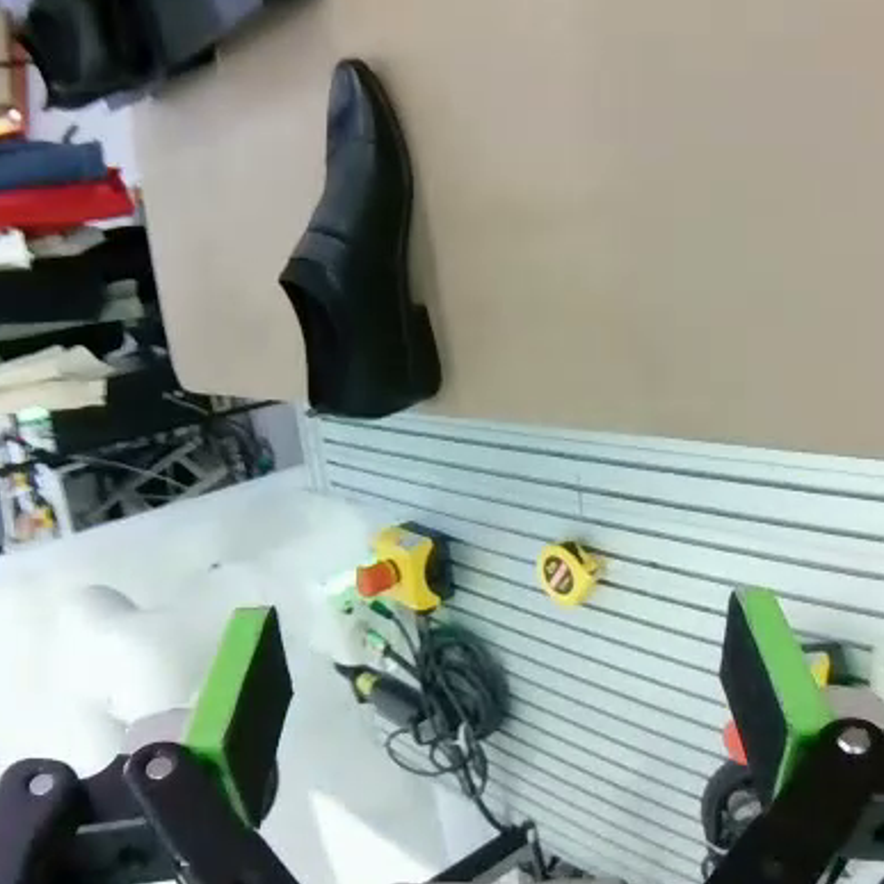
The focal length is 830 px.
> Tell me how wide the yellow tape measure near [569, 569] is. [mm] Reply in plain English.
From the image, the width of the yellow tape measure near [569, 569] is estimated at 60 mm.
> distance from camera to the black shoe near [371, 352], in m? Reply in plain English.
The range from the camera to the black shoe near [371, 352] is 0.590 m.
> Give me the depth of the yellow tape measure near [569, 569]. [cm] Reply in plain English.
Measured from the camera, the yellow tape measure near [569, 569] is 75.4 cm away.
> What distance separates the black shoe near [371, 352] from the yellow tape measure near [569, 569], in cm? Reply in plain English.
The Euclidean distance from the black shoe near [371, 352] to the yellow tape measure near [569, 569] measures 30.1 cm.
